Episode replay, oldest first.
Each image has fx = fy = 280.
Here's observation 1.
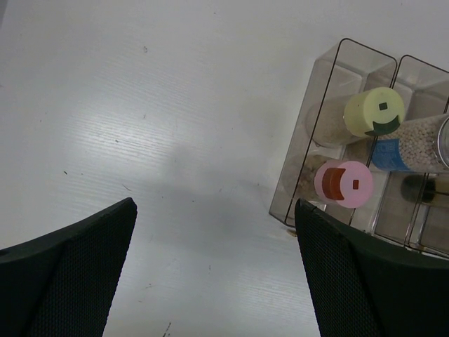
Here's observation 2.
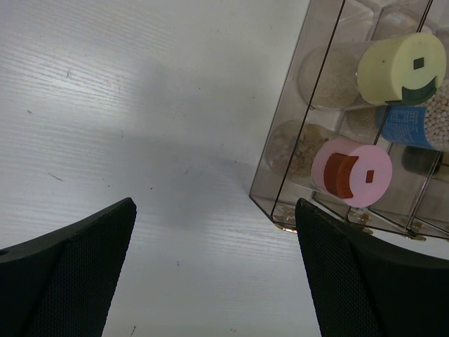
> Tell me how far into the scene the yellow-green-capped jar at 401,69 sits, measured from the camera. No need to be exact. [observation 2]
Approximately 180 mm.
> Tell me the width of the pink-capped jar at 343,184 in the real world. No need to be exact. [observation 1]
Approximately 43 mm.
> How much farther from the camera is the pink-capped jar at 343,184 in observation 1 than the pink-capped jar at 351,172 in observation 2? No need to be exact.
74 mm.
